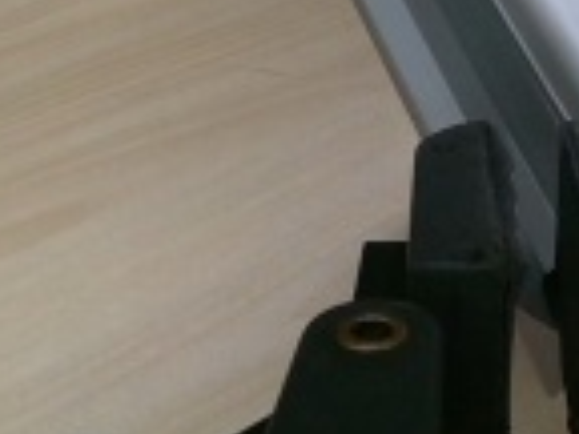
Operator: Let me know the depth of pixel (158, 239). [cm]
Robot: Pixel (158, 239) sits about 25.0 centimeters away.
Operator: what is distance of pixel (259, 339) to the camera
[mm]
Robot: Pixel (259, 339) sits about 234 millimeters away.
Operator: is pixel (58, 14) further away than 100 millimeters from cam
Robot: yes
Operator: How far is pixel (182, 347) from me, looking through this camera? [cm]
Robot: The depth is 23.5 centimeters.
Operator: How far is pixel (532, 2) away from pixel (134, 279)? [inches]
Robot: They're about 6.0 inches apart.
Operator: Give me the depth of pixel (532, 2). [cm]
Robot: Roughly 12.3 centimeters from the viewpoint.
